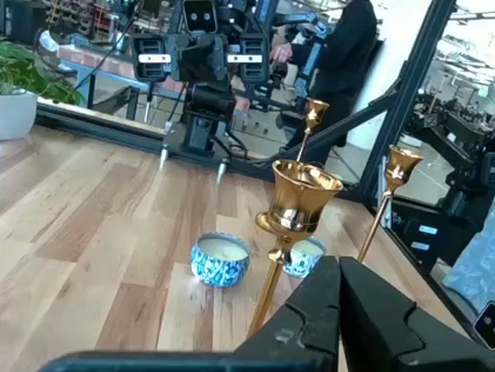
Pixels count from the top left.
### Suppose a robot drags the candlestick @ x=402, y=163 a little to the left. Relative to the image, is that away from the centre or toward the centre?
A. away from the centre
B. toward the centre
B.

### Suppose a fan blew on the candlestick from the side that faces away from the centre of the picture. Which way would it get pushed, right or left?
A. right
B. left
B.

